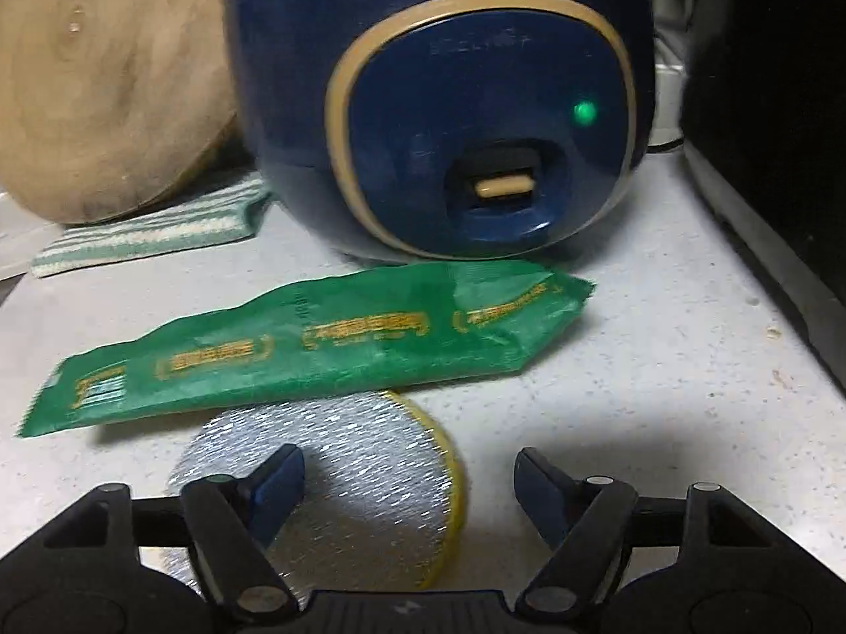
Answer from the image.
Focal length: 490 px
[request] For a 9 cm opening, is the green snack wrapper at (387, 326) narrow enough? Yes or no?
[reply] Yes.
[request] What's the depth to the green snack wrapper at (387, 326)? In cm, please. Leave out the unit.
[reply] 17
